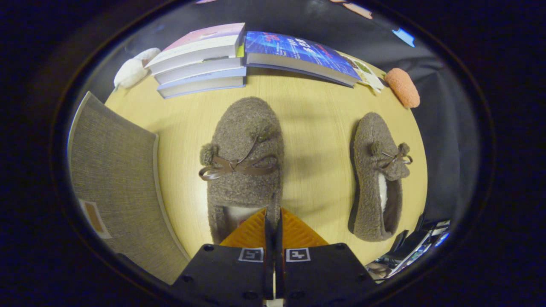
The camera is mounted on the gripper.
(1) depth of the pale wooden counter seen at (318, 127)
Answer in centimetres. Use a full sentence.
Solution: Looking through the camera, the pale wooden counter seen at (318, 127) is about 21.4 centimetres away.
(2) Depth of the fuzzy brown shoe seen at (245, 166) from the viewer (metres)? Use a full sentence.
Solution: The distance between the lens and the fuzzy brown shoe seen at (245, 166) is 0.125 metres.
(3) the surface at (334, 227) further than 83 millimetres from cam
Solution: Yes
